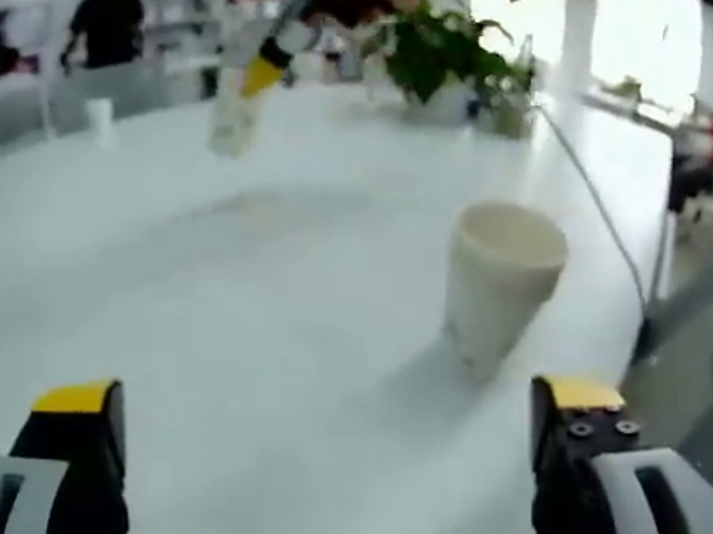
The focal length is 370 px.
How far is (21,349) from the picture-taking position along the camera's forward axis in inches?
8.30

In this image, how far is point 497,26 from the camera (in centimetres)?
67.3

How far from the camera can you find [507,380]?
0.245 m

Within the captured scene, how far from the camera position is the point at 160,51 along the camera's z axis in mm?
3723

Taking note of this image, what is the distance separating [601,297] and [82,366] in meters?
0.471

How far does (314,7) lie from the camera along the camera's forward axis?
0.261 m

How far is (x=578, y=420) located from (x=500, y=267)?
111 millimetres

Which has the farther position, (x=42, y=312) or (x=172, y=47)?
(x=172, y=47)

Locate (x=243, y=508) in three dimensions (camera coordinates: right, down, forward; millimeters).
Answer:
(-56, 133, 162)

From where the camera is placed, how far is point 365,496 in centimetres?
17.6

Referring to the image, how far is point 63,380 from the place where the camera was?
0.201m

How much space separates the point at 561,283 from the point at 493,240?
0.170 metres

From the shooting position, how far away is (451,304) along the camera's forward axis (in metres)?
0.229

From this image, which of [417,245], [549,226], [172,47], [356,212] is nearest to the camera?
[549,226]

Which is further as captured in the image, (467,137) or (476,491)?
(467,137)

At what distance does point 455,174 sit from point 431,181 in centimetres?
5.9

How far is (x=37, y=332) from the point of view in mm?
230

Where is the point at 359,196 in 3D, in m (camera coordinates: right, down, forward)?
(0.005, -0.091, 0.475)

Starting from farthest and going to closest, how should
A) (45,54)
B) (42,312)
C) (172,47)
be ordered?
1. (172,47)
2. (45,54)
3. (42,312)

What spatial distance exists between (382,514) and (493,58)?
844 mm

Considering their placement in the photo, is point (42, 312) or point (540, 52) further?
point (540, 52)

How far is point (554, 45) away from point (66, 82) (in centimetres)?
572.9

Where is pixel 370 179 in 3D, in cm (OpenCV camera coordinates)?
(2.1, -12.5, 52.4)
